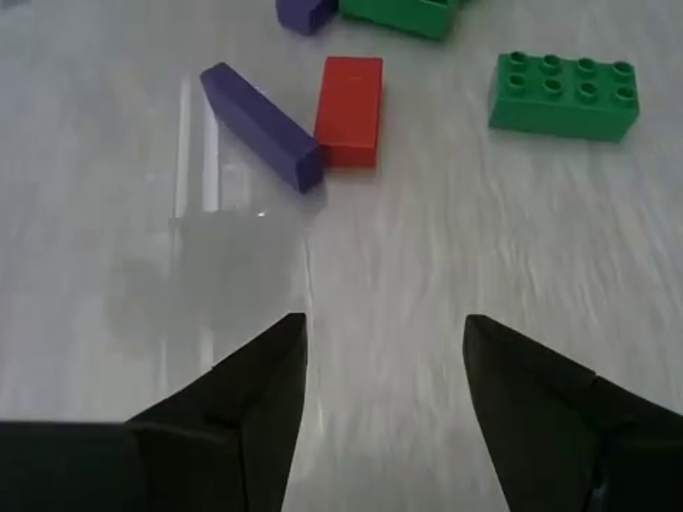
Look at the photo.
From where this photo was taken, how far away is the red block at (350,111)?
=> 22.5 cm.
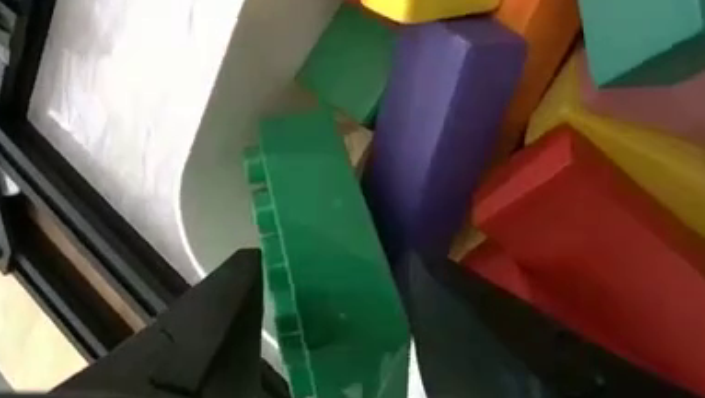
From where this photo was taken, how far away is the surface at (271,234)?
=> 12.1 cm.
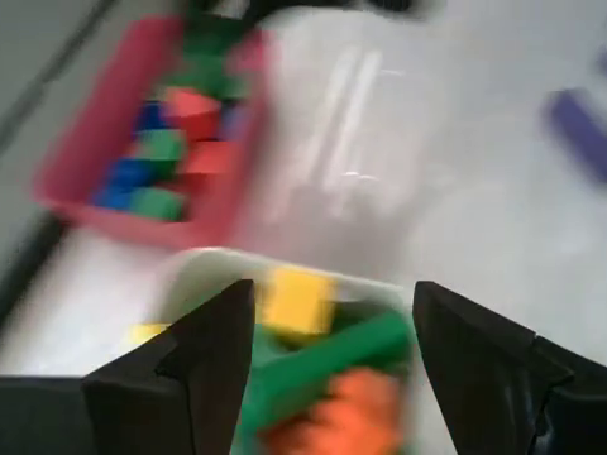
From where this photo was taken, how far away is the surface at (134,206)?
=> 29.3 cm.
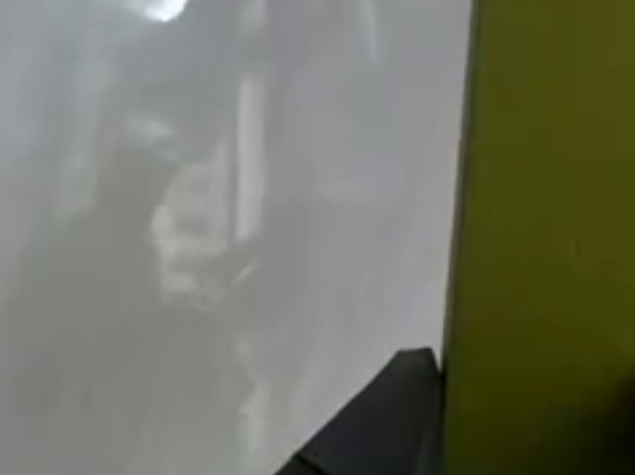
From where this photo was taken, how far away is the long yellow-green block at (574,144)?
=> 9.1 cm.
